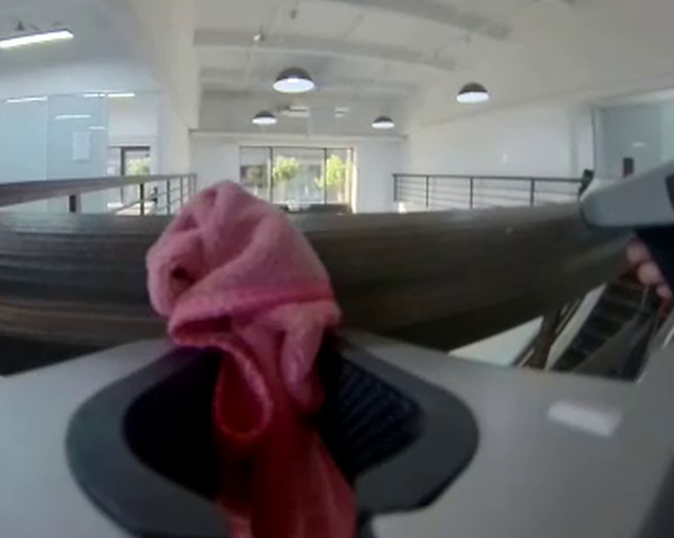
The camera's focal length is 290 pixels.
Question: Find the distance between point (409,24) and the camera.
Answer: 377.0 centimetres

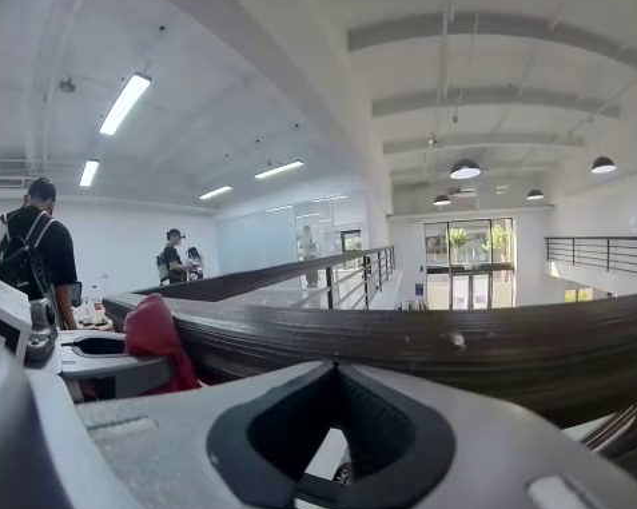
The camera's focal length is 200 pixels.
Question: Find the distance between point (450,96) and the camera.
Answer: 258.0 centimetres

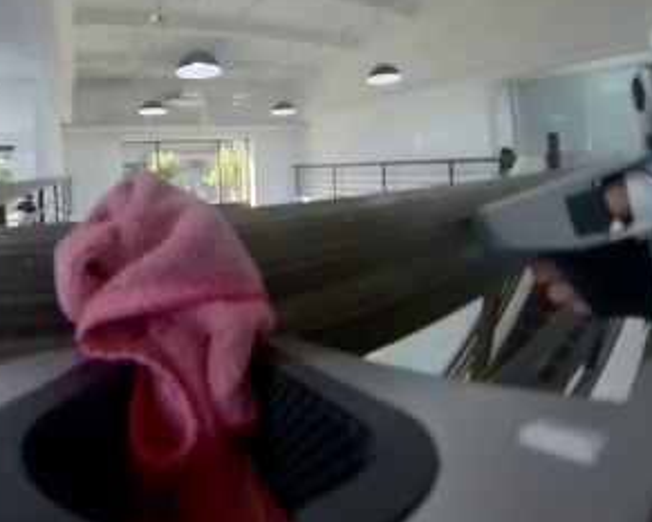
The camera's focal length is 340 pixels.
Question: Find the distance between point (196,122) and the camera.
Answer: 570.8 centimetres

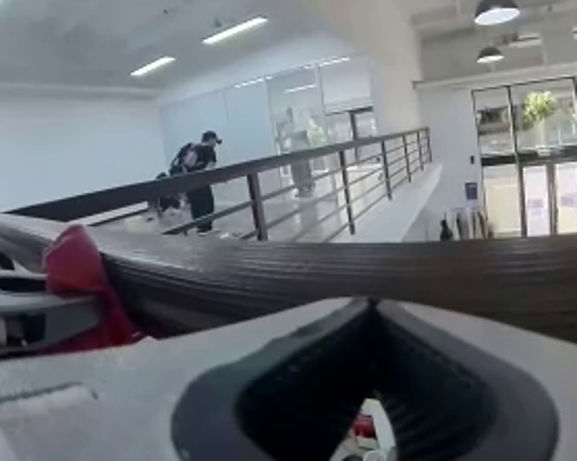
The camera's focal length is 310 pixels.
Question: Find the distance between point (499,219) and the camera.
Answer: 648.6 centimetres

